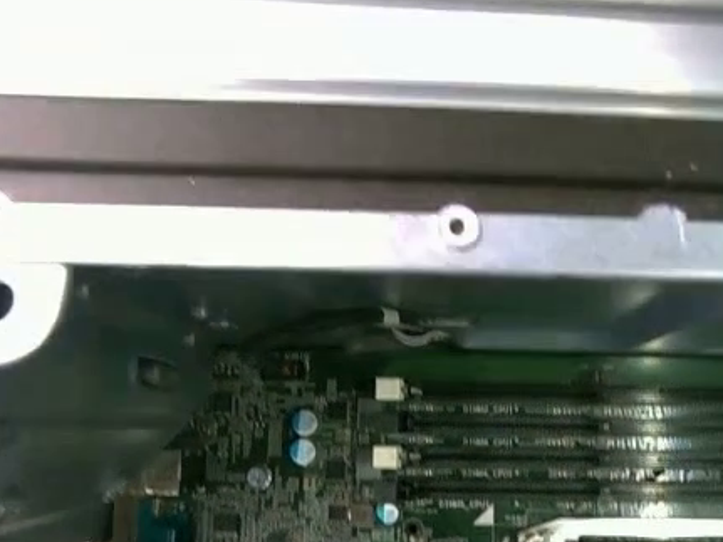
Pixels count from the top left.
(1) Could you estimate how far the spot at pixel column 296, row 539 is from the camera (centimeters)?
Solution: 21
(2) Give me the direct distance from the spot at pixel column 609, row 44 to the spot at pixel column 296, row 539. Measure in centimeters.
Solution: 22
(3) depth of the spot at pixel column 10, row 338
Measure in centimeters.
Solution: 8
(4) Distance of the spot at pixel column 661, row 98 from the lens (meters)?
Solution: 0.26
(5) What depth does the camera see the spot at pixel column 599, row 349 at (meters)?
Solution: 0.21
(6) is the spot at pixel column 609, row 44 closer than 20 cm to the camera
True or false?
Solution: False.
